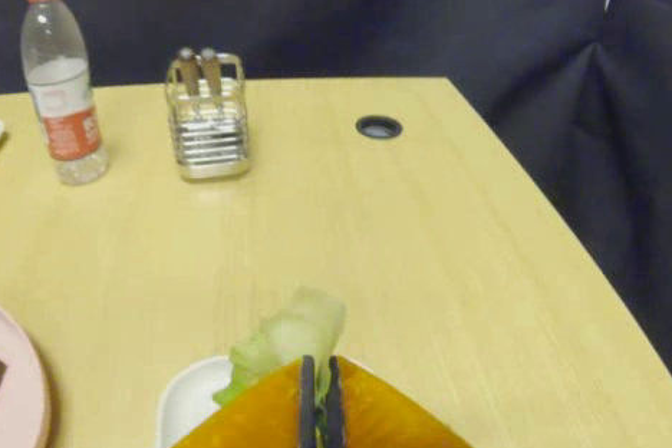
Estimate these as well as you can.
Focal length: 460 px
(1) Scanning the photo from its left edge to its right, does the centre come after or before the white tray @ [191, 399]?
Solution: after
(2) If a crop mistakenly cut the rack @ [208, 119] out of the photo, which half was removed, left or right?
Solution: left
(3) Which side should I shove the rack @ [208, 119] from, right or left, so it slides out of the frame across the closer side edge?
Solution: right
